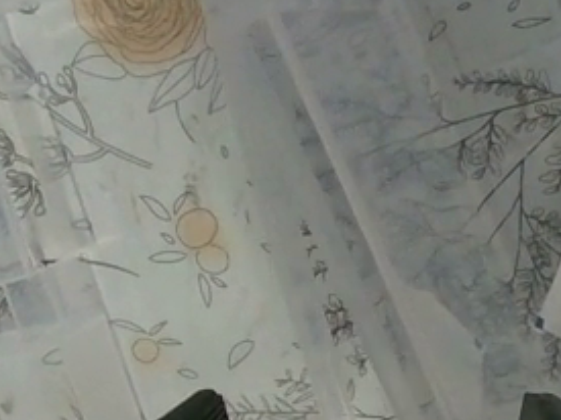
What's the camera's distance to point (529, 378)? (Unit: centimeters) 24
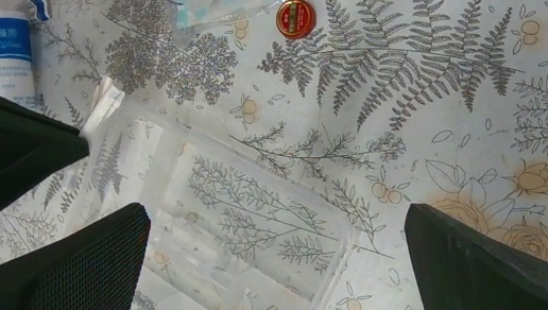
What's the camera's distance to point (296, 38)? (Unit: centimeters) 31
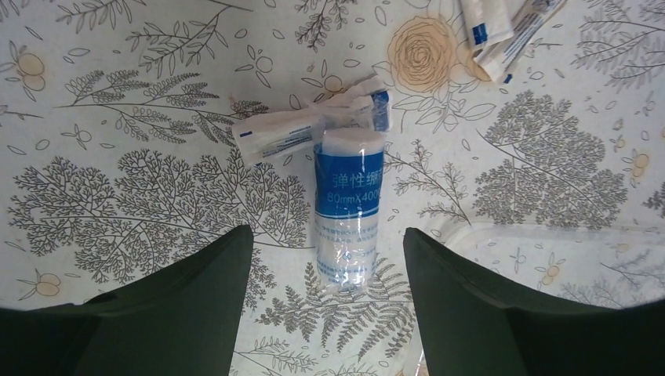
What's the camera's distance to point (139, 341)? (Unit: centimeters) 6
